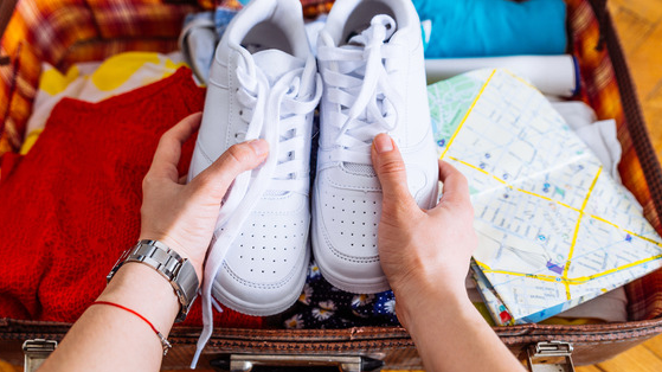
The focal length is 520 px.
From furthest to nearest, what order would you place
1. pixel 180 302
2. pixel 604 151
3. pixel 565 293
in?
1. pixel 604 151
2. pixel 565 293
3. pixel 180 302

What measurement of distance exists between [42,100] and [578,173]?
843 millimetres

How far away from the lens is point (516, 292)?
2.15 feet

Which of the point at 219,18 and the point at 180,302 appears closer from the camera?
the point at 180,302

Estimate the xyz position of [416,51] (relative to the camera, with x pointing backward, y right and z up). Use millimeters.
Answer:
(-648, 105, 167)

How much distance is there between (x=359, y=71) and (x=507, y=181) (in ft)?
0.86

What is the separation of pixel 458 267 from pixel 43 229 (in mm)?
516

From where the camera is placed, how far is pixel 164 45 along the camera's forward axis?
99 cm

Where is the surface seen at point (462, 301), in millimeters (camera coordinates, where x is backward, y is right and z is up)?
(-484, 118, -104)

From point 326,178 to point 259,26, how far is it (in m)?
0.24

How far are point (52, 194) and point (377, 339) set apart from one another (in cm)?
47

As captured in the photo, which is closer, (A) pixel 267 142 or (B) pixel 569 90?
(A) pixel 267 142

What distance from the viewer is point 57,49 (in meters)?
0.94

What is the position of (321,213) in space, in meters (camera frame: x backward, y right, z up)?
(-0.61, -0.01, -0.03)

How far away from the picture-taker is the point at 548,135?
0.77 metres

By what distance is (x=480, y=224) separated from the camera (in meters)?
0.70

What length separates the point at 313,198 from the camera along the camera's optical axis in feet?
2.13

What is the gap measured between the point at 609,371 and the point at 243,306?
0.56 m

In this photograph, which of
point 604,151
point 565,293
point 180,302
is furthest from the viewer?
point 604,151

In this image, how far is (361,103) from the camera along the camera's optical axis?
0.59 meters

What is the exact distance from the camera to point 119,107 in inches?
29.8

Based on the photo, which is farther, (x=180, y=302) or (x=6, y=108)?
(x=6, y=108)

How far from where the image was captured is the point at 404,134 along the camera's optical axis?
63cm
